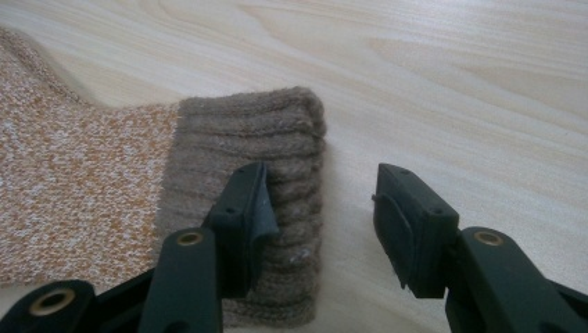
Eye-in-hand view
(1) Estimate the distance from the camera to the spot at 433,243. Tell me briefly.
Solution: Roughly 6.8 cm from the viewpoint.
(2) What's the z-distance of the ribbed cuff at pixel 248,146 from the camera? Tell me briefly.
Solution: About 10.9 cm.
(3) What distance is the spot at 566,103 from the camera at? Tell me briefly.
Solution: About 13.1 cm.
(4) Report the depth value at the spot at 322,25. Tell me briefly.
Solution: About 17.0 cm.
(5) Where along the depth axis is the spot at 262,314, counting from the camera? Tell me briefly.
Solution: About 9.7 cm.
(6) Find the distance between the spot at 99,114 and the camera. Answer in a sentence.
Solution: The depth is 16.2 cm.
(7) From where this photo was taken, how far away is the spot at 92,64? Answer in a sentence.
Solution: It's about 19.4 cm away.
